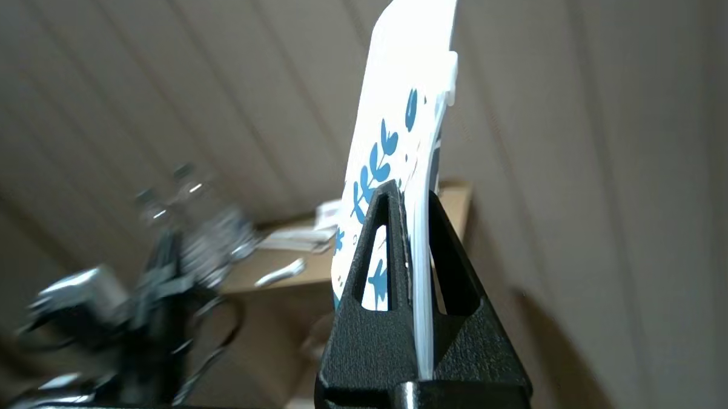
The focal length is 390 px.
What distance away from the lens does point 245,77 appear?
0.60 meters

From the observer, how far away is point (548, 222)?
22.81 inches

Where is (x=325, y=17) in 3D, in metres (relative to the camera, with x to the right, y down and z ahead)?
(-0.049, -0.243, 0.510)

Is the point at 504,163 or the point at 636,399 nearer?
the point at 504,163

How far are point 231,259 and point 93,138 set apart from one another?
40.4 cm

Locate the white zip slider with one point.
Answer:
[450,78]

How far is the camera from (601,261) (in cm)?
59.0

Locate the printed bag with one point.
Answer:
(398,145)

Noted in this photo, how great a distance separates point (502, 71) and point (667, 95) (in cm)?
18.3

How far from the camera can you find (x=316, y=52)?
54.2 centimetres

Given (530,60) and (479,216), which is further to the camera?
(479,216)

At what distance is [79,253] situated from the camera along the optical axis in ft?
3.57

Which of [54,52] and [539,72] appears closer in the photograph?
[539,72]

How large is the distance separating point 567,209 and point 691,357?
0.37 meters

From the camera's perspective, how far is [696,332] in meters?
0.61

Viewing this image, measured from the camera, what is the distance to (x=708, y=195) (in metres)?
0.48

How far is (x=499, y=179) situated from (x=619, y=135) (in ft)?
0.51

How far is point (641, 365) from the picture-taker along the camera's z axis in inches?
27.28

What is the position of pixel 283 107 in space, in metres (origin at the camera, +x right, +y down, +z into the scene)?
(-0.123, -0.150, 0.609)
